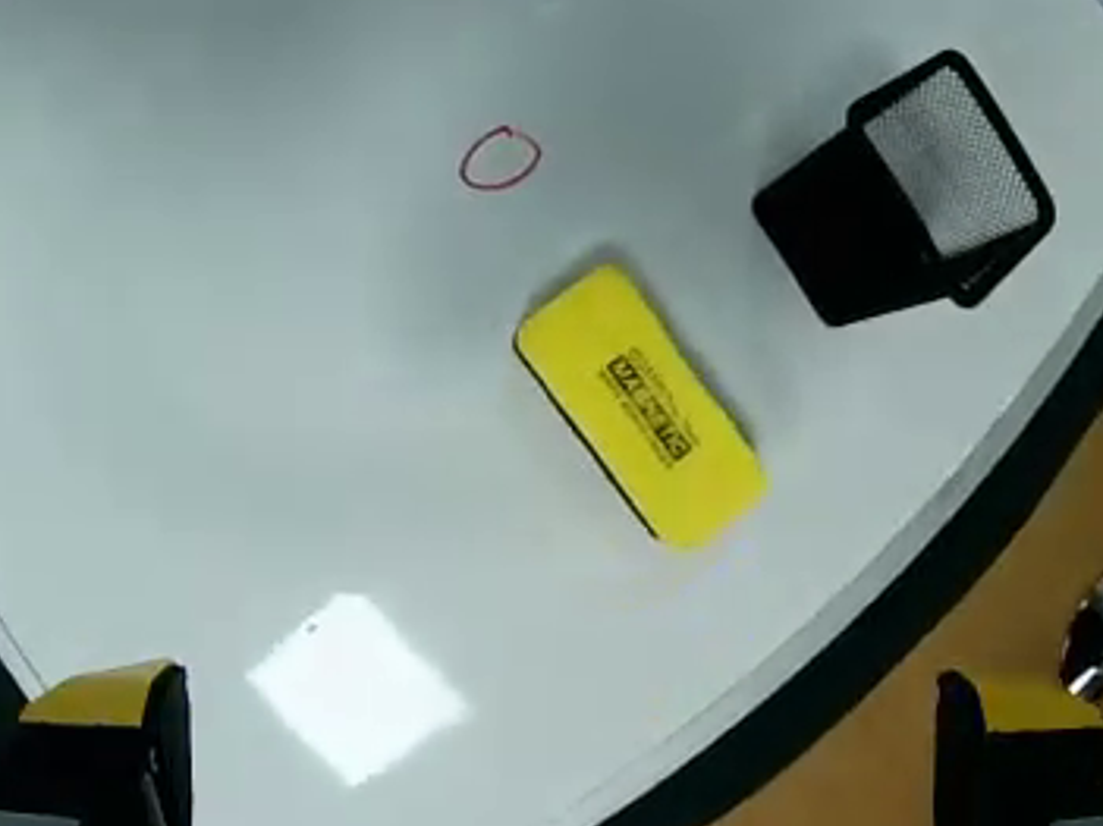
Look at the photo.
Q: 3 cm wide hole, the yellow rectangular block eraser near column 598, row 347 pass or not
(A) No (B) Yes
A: A
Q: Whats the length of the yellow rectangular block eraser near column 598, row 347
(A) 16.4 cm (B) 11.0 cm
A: B
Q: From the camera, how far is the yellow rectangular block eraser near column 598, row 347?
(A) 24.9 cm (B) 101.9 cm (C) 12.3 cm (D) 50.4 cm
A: A
